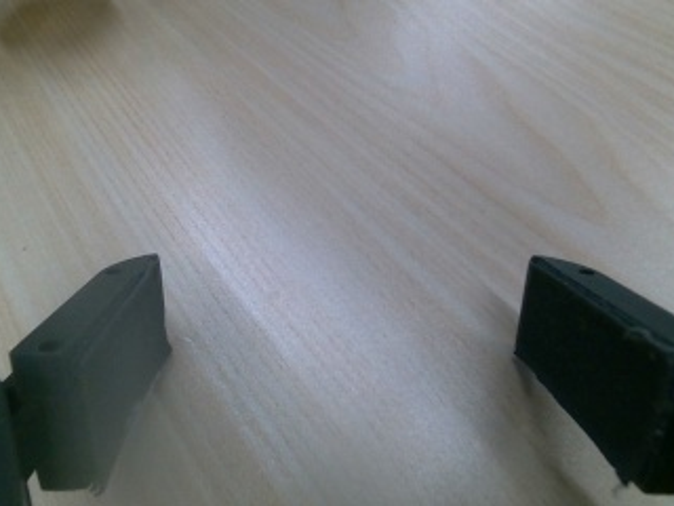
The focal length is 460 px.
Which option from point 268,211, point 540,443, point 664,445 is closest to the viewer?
point 664,445

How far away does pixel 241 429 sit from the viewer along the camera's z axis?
0.096 meters

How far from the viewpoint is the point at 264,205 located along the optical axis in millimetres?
123

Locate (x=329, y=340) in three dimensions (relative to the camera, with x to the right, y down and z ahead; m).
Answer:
(-0.002, 0.020, 0.107)

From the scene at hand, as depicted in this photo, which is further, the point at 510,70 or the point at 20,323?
the point at 510,70

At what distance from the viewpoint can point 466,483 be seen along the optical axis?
0.095 meters

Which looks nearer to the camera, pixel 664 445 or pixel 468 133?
pixel 664 445

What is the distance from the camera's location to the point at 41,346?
57 mm

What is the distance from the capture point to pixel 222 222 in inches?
4.72

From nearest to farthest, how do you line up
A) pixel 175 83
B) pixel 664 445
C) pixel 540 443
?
pixel 664 445
pixel 540 443
pixel 175 83

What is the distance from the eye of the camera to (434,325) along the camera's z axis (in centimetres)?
11.1

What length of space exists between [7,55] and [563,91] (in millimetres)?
183

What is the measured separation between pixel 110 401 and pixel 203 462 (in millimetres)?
34

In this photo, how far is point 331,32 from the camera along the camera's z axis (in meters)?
0.158

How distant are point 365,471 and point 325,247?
0.173 ft

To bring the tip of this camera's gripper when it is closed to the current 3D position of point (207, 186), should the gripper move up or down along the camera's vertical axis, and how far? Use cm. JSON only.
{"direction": "up", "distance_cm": 2.7}

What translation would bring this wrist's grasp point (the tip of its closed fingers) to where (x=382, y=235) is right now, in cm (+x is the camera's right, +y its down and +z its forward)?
(1.2, -1.3, 0.9)

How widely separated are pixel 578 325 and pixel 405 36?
11.8 centimetres

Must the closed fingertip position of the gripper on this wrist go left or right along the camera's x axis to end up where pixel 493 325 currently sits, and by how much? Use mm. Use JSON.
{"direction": "right", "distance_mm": 37}

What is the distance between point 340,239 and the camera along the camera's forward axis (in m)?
0.120

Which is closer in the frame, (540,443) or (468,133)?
(540,443)

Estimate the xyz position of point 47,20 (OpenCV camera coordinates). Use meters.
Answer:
(-0.103, -0.083, 0.153)

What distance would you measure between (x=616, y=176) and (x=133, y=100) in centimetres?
14.5

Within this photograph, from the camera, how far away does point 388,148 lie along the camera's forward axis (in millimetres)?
135

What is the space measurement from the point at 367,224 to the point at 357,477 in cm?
6.1

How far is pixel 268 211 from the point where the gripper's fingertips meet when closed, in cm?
2.8

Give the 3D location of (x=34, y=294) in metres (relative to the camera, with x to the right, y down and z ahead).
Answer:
(-0.075, 0.010, 0.107)
